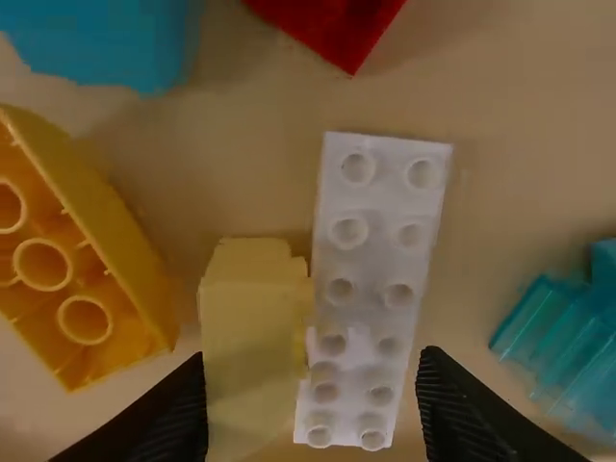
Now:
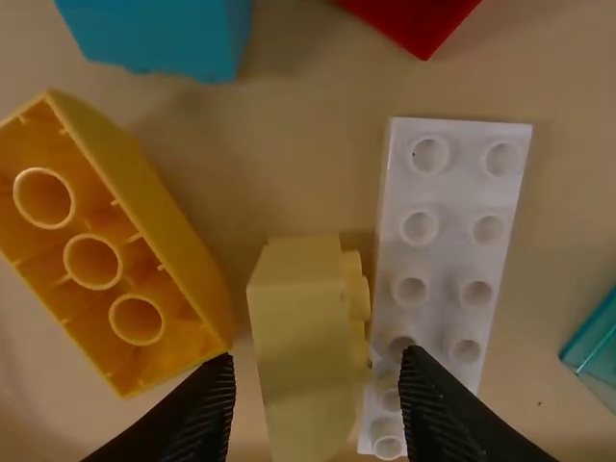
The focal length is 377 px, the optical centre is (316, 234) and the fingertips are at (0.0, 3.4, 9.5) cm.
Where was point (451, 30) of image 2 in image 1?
[371, 50]
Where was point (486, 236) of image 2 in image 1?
[410, 241]
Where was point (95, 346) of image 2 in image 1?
[42, 343]
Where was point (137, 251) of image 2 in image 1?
[87, 255]
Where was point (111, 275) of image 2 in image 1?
[60, 278]
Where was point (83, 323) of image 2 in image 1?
[32, 323]
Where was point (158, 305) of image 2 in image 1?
[105, 306]
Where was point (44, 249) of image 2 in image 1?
out of view
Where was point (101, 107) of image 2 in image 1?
[50, 116]
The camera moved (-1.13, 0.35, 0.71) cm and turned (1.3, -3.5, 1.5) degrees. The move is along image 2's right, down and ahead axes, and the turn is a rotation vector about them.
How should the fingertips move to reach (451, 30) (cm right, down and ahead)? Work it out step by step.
Match in image 1: (371, 50)
Lens distortion: small
Corrected for the turn = (371, 50) rotated by (-1.3, 3.5, -1.5) degrees = (389, 57)
Disparity in x = 389 - 451 = -62 px
Pixels from centre = 389 - 316 = 73 px
Depth = (focal length × move right - pixels from centre × move ahead) / disparity = (377 × (-1.13) - 73 × 0.71) / (-62) = (-426.01 - 51.83) / (-62) = -477.84 / (-62) = 7.7 cm
Right of the camera = (x - centre x) × depth / focal length = (451 - 316) × 7.7 / 377 = 2.8 cm
Down from the camera = (y - centre y) × depth / focal length = (30 - 234) × 7.7 / 377 = -4.2 cm
From the fingertips = (right, down, depth) - fingertips = (2.8, -4.2, 7.7) - (0.0, 3.4, 9.5) = (2.8, -7.6, -1.8) cm
Between the fingers? no
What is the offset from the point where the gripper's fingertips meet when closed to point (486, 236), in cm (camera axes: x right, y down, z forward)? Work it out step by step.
Match in image 1: (410, 241)
Lens distortion: small
Corrected for the turn = (410, 241) rotated by (-1.3, 3.5, -1.5) degrees = (435, 247)
Disparity in x = 435 - 486 = -51 px
Pixels from centre = 435 - 316 = 119 px
Depth = (focal length × move right - pixels from centre × move ahead) / disparity = (377 × (-1.13) - 119 × 0.71) / (-51) = (-426.01 - 84.49) / (-51) = -510.5 / (-51) = 10.0 cm
Right of the camera = (x - centre x) × depth / focal length = (486 - 316) × 10.0 / 377 = 4.5 cm
Down from the camera = (y - centre y) × depth / focal length = (236 - 234) × 10.0 / 377 = 0.1 cm
From the fingertips = (right, down, depth) - fingertips = (4.5, 0.1, 10.0) - (0.0, 3.4, 9.5) = (4.5, -3.3, 0.5) cm
Between the fingers? no
